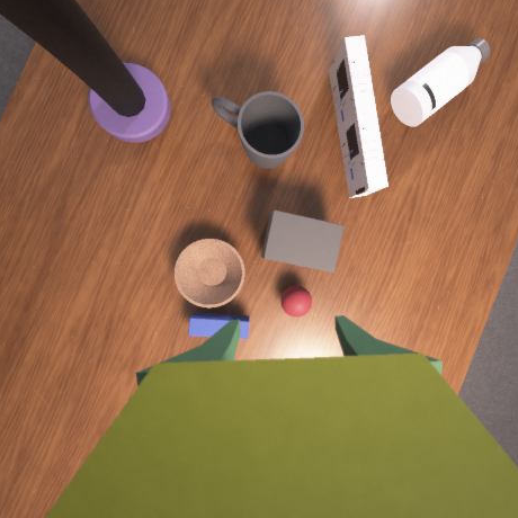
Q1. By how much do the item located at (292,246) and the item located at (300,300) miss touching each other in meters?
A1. 0.026 m

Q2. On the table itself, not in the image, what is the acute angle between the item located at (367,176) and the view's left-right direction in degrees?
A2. 80°

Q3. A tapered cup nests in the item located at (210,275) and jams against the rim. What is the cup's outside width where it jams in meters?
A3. 0.077 m

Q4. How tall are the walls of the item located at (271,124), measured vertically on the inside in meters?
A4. 0.070 m

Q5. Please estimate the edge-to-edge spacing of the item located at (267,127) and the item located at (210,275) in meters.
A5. 0.104 m

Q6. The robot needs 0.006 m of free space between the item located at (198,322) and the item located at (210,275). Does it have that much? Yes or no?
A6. yes

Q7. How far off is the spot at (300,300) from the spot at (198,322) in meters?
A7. 0.123 m

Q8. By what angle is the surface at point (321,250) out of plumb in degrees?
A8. 90°

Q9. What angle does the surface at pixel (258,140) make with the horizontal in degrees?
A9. 0°

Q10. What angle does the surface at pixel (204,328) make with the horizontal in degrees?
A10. 0°

